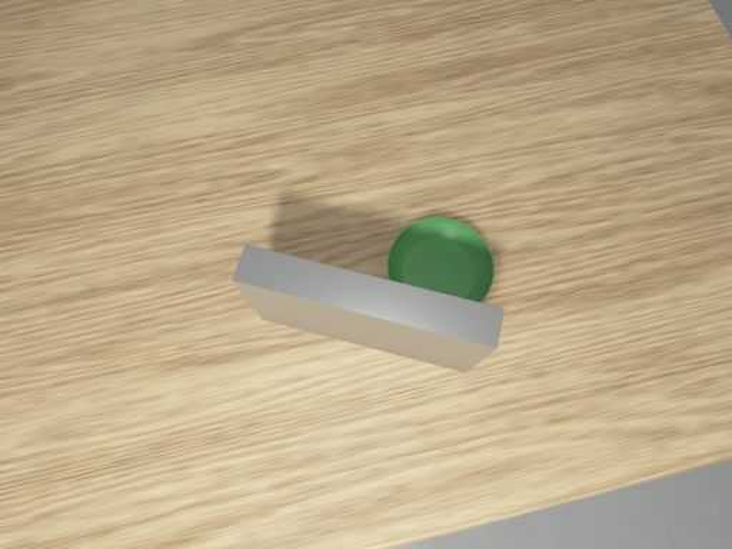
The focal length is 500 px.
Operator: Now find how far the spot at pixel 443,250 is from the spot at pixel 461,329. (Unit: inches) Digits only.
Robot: 5.4
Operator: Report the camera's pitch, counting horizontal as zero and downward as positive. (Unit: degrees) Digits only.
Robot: 71
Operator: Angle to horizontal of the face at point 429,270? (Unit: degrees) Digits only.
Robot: 0
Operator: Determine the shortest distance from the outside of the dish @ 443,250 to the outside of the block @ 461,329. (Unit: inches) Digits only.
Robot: 0.3
